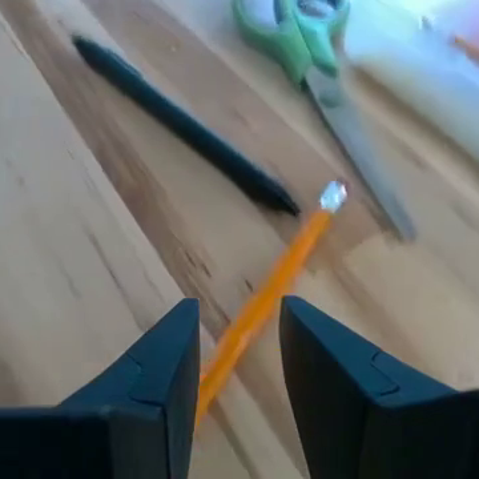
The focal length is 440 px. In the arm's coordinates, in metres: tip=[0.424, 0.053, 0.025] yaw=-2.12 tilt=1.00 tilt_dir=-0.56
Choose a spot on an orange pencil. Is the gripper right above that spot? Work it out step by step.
Orange pencil: at (244, 330)
Where the gripper would land: (229, 356)
Gap right in the image ≈ 0.005 m
Gap up in the image ≈ 0.009 m
Image right, in the arm's axes = (cos(yaw), sin(yaw)) = (cos(-2.12), sin(-2.12)) = (-0.522, -0.853)
Image up, in the arm's axes = (-sin(yaw), cos(yaw)) = (0.853, -0.522)
Move = gap right * image right + gap up * image up = 0.005 * (-0.522, -0.853) + 0.009 * (0.853, -0.522) = (0.005, -0.009) m
Target = tip + move = (0.424, 0.053) + (0.005, -0.009) = (0.429, 0.044) m
Distance to move = sqrt(0.005^2 + (-0.009)^2) = 0.010 m
Lined up (within 0.02 m)? 0.010 < 0.02, so yes
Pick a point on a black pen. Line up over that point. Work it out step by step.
Black pen: at (258, 185)
Where the gripper would land: (229, 356)
Gap right in the image ≈ 0.014 m
Gap up in the image ≈ 0.069 m
Image right, in the arm's axes = (cos(yaw), sin(yaw)) = (cos(-2.12), sin(-2.12)) = (-0.522, -0.853)
Image up, in the arm's axes = (-sin(yaw), cos(yaw)) = (0.853, -0.522)
Move = gap right * image right + gap up * image up = 0.014 * (-0.522, -0.853) + 0.069 * (0.853, -0.522) = (0.052, -0.048) m
Target = tip + move = (0.424, 0.053) + (0.052, -0.048) = (0.476, 0.005) m
Distance to move = sqrt(0.052^2 + (-0.048)^2) = 0.071 m
Lined up before moving (within 0.02 m)? 0.071 >= 0.02, so no
